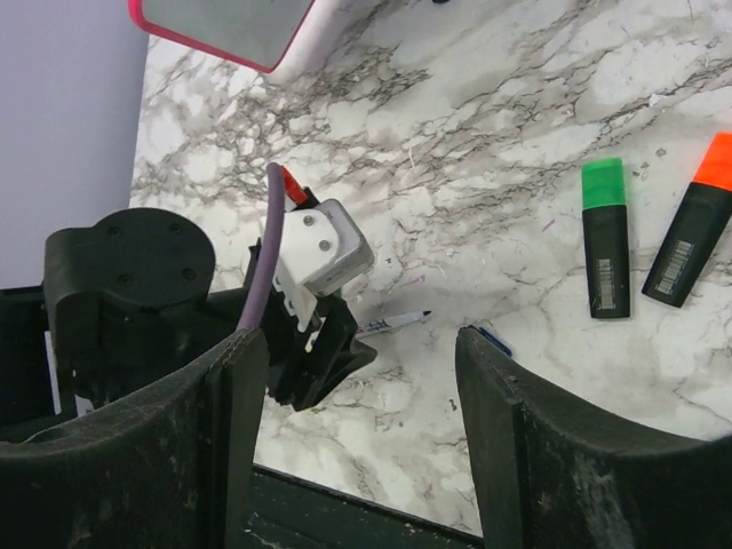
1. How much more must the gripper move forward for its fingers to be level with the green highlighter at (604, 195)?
16.8 centimeters
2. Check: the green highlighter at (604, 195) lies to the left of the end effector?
no
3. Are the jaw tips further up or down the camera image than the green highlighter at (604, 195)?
down
